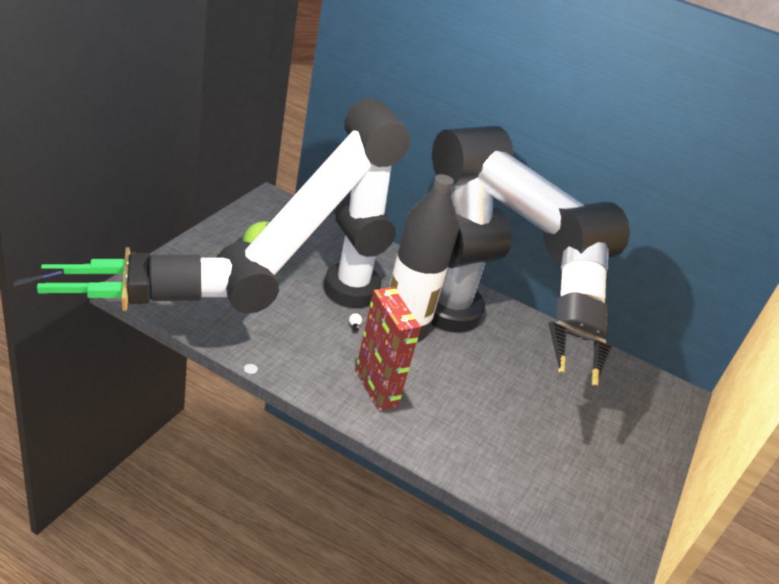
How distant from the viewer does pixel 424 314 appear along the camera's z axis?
139.1cm

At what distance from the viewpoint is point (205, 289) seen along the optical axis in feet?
4.06

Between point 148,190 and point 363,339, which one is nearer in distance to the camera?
point 363,339

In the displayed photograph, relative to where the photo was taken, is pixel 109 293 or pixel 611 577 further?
pixel 109 293

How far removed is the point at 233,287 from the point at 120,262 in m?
0.18

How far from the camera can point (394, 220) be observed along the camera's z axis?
72.17 inches

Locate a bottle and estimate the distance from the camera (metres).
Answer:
[426,252], 1.306 metres

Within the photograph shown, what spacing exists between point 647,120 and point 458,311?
1.591 ft

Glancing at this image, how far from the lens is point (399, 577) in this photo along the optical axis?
2037 millimetres

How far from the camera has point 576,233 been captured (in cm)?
129.0

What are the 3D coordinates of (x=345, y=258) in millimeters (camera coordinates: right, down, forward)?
(-78, -61, 1442)

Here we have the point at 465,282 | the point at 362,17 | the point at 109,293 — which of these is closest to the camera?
the point at 109,293

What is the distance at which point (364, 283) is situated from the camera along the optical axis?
1469 millimetres

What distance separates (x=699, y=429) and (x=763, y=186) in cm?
44.0

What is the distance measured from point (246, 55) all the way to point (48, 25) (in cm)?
114.2

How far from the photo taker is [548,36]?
1470mm

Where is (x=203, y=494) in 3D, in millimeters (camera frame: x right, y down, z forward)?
(-489, 533, 2118)

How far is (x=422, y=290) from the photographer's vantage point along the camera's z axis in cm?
135.4

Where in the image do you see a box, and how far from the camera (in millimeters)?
(386, 348), 1224 millimeters
